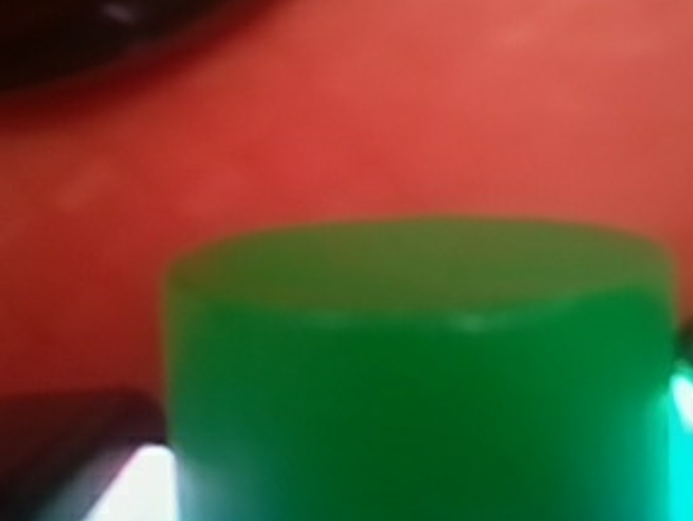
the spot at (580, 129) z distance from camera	0.077 m
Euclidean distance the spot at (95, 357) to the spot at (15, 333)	0.008 m
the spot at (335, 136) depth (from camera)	0.078 m
